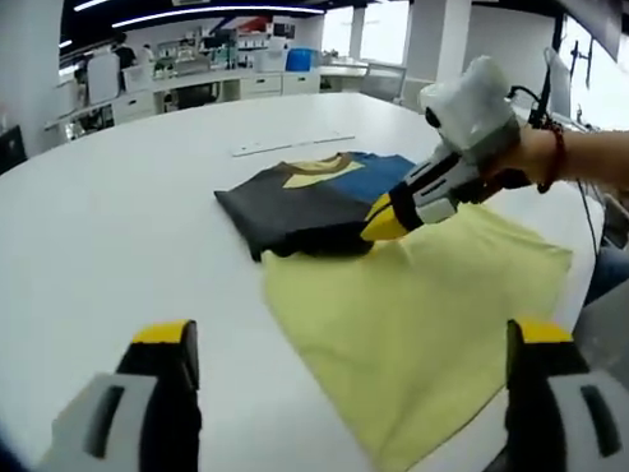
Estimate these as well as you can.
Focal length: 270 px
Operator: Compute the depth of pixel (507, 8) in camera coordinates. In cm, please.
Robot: Roughly 252.6 centimetres.
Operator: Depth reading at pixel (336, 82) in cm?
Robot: I'd say 306.7 centimetres.
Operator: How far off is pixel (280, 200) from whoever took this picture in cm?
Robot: Its depth is about 36.4 centimetres.
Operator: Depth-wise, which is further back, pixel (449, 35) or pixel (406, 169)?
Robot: I think pixel (449, 35).
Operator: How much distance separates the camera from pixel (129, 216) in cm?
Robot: Estimated at 33.4 centimetres.
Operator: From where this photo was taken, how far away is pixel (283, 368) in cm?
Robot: The depth is 18.9 centimetres.
